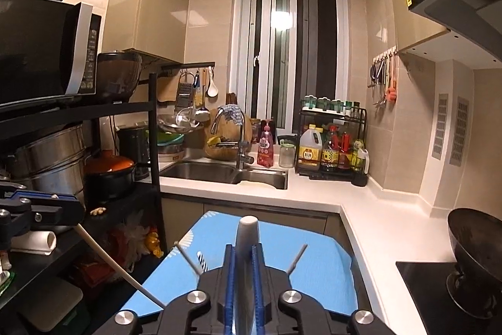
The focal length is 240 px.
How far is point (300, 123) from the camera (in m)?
1.27
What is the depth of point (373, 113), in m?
1.09
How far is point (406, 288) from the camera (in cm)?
43.9
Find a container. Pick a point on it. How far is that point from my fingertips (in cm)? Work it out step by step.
Where the fingertips would meet: pixel (244, 259), depth ≈ 12.9 cm
Container: pixel (310, 145), depth ≈ 124.0 cm
Ahead = object depth - fingertip depth = 124.0 - 12.9 = 111.1 cm
Right of the fingertips ≈ 37.2 cm
Down from the fingertips ≈ -31.1 cm
Distance = √(ahead² + right² + down²) = √(111.1² + 37.2² + (-31.1)²) = 121.2 cm
